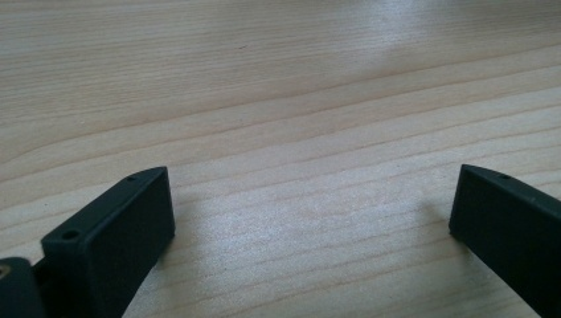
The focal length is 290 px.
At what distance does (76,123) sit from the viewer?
11.8 centimetres

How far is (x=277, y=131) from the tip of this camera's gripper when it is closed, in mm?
21

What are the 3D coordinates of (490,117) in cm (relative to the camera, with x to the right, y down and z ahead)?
(8.5, -1.7, 11.6)

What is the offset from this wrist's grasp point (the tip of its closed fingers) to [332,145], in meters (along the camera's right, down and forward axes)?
(0.011, -0.013, -0.002)

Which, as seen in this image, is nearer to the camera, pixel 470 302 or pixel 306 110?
pixel 470 302

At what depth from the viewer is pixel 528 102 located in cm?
11.9

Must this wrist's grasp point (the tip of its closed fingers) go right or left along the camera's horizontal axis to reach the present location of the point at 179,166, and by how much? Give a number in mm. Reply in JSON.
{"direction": "left", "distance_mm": 48}

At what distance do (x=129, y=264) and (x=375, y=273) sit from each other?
0.071m

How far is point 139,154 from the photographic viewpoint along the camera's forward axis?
0.365 ft

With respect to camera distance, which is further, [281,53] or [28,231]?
[281,53]

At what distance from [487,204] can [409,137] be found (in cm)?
4.5

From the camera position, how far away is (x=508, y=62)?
129 mm

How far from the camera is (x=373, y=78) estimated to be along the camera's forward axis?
0.126 metres

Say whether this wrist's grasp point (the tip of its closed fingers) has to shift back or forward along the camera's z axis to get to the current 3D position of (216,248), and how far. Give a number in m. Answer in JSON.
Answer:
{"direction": "back", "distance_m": 0.018}

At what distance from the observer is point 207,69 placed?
130 millimetres

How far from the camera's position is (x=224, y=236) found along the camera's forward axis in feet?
0.318

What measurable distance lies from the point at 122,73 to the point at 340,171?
0.349 ft

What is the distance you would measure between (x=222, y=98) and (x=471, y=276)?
110 mm

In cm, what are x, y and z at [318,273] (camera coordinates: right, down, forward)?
(1.2, 3.6, 9.1)

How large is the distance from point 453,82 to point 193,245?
0.124 m

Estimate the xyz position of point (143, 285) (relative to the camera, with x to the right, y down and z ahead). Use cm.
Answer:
(-4.3, 4.0, 9.0)

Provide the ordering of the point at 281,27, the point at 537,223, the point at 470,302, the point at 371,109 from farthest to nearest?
the point at 281,27 → the point at 371,109 → the point at 470,302 → the point at 537,223

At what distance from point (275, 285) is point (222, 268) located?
1.8cm

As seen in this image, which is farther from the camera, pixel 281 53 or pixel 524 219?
pixel 281 53

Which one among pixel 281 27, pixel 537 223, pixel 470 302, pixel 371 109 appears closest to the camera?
pixel 537 223

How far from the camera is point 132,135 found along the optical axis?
0.115 m

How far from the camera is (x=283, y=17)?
0.472 ft
